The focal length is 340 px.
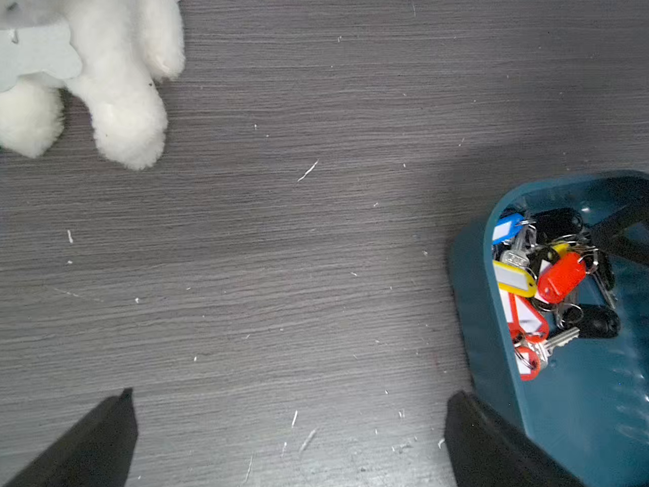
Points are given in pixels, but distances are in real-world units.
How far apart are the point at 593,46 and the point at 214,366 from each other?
452 millimetres

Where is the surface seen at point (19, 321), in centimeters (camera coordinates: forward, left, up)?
(21.5, 21.3, -5.1)

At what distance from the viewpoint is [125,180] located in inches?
9.70

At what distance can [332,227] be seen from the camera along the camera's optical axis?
10.85 inches

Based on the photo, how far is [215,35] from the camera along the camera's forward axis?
11.14 inches

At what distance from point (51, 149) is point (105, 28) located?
0.11 meters

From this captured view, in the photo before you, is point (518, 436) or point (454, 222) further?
point (454, 222)

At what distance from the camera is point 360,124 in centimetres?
29.7

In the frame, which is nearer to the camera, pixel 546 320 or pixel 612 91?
pixel 546 320

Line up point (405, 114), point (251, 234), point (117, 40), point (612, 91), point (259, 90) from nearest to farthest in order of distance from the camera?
point (117, 40)
point (251, 234)
point (259, 90)
point (405, 114)
point (612, 91)

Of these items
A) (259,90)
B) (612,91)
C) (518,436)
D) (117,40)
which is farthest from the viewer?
(612,91)

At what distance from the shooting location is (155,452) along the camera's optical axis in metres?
0.22

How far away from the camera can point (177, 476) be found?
0.733 ft

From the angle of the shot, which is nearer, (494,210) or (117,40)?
(117,40)

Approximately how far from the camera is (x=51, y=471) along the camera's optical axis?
6.1cm

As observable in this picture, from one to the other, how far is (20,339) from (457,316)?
12.61 inches

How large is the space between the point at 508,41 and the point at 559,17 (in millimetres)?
69

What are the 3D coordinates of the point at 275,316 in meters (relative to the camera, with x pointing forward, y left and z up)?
(0.254, 0.038, -0.050)

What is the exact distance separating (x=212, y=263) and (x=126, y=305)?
0.220 feet

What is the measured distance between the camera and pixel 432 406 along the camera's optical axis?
10.59 inches

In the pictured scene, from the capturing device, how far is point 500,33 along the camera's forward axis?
0.34 metres

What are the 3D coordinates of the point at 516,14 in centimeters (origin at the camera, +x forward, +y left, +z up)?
(35.3, -18.7, 21.3)

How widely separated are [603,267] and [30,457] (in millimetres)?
444
